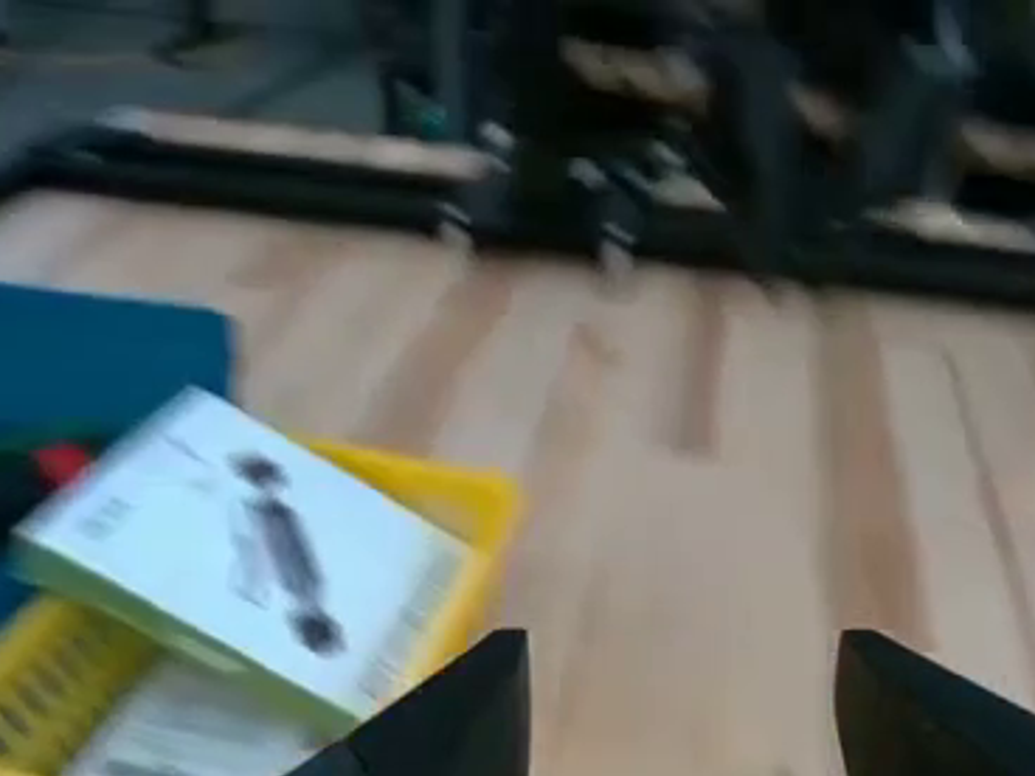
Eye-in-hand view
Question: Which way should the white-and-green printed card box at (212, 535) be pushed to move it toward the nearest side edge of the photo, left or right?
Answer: left

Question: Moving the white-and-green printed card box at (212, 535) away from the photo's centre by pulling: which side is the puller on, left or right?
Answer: left

